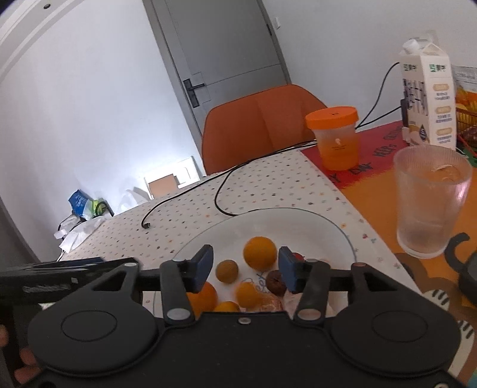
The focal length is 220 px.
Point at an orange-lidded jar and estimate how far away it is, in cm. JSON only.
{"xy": [335, 137], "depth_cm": 36.1}
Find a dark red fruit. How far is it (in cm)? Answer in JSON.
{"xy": [274, 282], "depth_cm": 19.7}
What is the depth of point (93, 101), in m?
1.40
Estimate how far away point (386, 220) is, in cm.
24.5
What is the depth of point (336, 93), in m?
1.04
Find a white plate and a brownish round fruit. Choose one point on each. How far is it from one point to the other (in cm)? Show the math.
White plate: pixel (313, 222), depth ≈ 24.0 cm
Brownish round fruit: pixel (227, 271), depth ≈ 23.4 cm
Difference across the image ≈ 10.9 cm
Depth difference = 24.0 - 23.4 = 0.6 cm
Total distance = √(difference across the image² + depth difference²) = √(10.9² + 0.6²) = 10.9 cm
